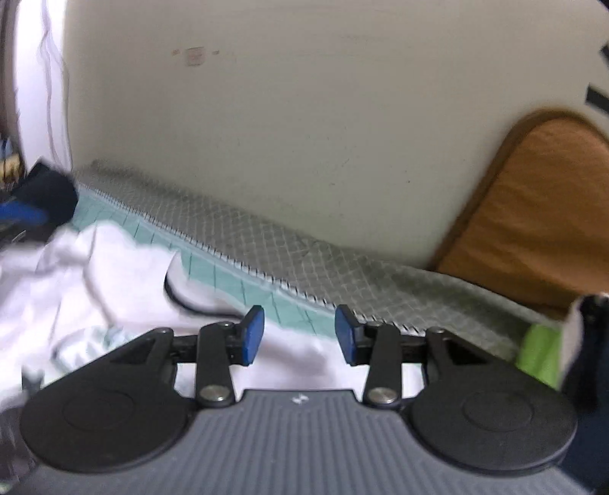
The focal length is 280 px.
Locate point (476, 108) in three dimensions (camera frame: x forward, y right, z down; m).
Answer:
(0.196, 0.149, -0.133)

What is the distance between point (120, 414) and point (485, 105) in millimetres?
299

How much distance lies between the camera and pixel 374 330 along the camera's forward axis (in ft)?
0.316

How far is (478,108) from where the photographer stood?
19.5cm

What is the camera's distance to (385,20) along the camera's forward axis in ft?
0.607

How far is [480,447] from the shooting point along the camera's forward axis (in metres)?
0.040

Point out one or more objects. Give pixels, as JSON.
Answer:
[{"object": "brown cushion", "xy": [540, 213]}]

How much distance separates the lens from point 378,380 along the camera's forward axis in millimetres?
64

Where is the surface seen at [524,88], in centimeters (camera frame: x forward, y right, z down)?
(16.4, 19.2, -15.0)

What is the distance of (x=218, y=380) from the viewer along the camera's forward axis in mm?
61

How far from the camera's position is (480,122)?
201 mm

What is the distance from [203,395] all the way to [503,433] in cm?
6.8

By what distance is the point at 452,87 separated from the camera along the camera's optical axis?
19.5 cm
